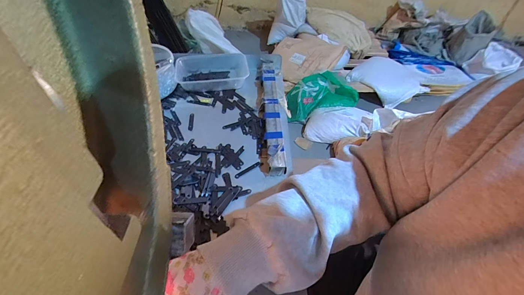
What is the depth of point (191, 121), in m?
0.51
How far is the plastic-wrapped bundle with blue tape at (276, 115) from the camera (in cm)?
53.2
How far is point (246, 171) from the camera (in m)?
0.43
